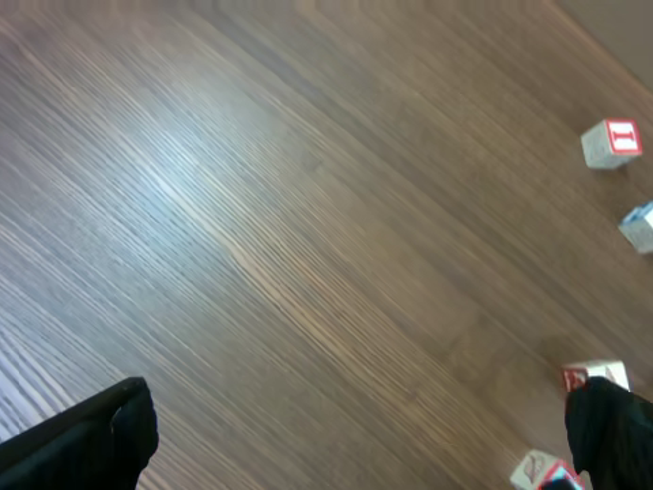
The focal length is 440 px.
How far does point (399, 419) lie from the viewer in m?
0.294

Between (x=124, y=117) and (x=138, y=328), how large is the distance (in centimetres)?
14.8

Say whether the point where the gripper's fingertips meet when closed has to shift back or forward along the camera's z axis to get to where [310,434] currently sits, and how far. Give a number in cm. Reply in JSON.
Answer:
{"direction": "forward", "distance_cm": 19.2}

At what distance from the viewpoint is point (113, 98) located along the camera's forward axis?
0.327m

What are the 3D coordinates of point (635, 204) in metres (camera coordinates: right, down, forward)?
(0.269, -0.035, 0.358)

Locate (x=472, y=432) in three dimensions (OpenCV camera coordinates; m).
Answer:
(0.102, 0.130, 0.297)

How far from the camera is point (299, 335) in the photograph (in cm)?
30.1

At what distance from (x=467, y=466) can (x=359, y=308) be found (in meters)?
0.130

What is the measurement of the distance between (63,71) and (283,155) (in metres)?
0.163

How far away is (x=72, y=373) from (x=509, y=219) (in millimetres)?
320

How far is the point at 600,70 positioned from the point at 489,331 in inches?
10.87

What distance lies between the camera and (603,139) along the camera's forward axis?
1.118ft

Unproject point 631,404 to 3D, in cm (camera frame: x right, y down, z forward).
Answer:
(5.4, 2.9, 7.3)

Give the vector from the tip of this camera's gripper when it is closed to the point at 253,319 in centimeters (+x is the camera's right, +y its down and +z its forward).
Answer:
(-5.6, 1.5, 20.5)

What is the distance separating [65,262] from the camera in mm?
296

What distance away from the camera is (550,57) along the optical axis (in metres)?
0.385

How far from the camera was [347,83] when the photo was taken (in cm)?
35.2

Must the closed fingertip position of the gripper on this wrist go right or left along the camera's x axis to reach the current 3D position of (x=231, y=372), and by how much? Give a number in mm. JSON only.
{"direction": "left", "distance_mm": 68}

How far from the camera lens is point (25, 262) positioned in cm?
29.4

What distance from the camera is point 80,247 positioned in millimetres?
300

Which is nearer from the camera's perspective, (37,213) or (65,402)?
(65,402)

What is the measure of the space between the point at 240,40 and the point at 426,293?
242mm

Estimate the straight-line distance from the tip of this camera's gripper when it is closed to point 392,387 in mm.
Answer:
217

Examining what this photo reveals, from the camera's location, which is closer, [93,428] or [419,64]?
[93,428]

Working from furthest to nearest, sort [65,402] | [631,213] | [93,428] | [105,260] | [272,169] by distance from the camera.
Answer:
[631,213]
[272,169]
[105,260]
[65,402]
[93,428]

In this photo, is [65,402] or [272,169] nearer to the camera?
[65,402]

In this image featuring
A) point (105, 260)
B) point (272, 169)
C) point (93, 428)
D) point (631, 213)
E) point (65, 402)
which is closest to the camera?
point (93, 428)
